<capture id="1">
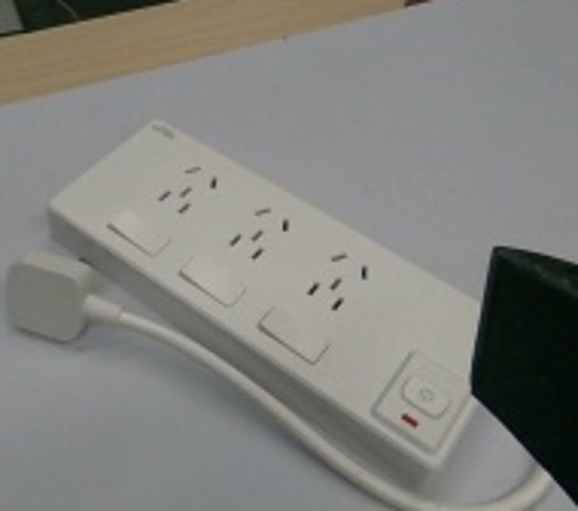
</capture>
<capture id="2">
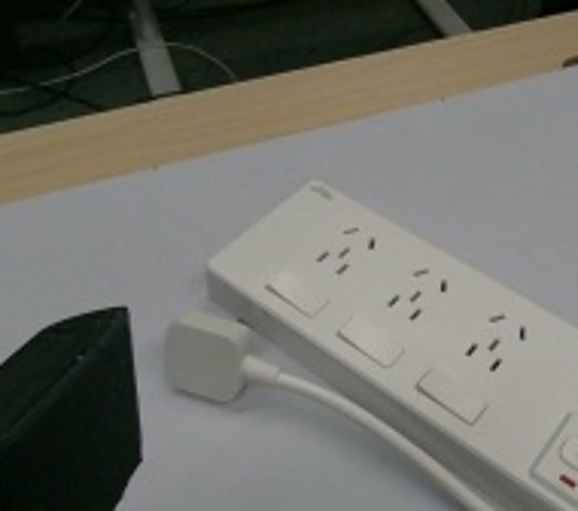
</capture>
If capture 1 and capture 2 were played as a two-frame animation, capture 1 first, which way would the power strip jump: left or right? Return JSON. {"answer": "right"}
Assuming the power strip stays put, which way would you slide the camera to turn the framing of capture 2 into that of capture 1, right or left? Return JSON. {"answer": "right"}
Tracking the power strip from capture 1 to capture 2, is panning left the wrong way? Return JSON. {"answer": "yes"}
